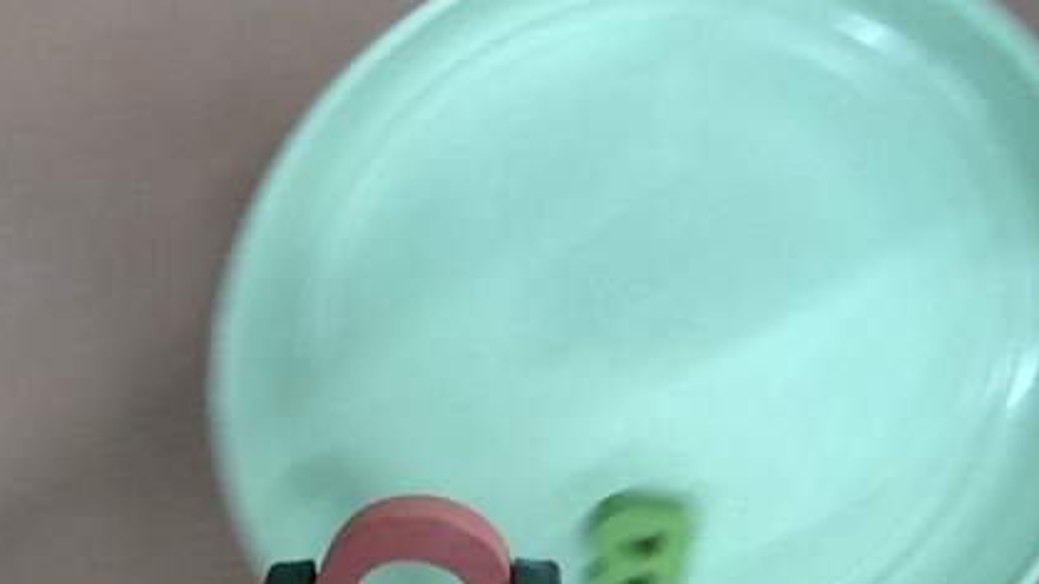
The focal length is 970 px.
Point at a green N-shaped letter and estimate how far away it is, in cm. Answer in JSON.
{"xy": [637, 530], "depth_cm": 23.6}
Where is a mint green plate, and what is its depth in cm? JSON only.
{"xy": [709, 209], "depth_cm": 21.8}
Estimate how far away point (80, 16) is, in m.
0.203
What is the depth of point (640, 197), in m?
0.217
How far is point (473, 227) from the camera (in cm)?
21.6
